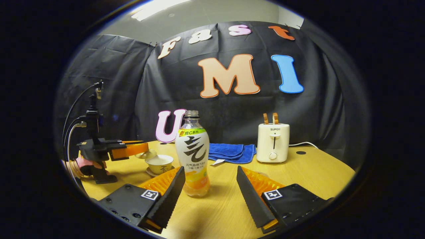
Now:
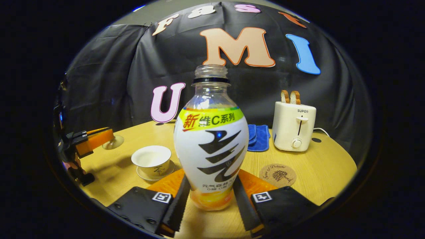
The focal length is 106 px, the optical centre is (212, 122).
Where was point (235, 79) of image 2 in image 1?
[226, 106]
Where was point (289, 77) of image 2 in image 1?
[273, 100]
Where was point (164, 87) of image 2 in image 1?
[168, 112]
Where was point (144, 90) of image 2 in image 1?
[150, 113]
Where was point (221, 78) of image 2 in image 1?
[195, 116]
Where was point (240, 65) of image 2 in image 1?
[230, 94]
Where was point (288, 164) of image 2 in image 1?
[265, 172]
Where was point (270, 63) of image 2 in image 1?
[256, 89]
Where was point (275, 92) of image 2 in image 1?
[260, 115]
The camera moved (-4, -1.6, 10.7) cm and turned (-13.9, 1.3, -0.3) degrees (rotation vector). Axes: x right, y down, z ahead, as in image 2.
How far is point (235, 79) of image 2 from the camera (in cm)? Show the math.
Match in image 1: (226, 106)
Lens distortion: too large to triangulate
Depth ≈ 48.7 cm
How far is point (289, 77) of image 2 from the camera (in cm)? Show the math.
Match in image 1: (273, 100)
Lens distortion: too large to triangulate
Depth ≈ 37.9 cm
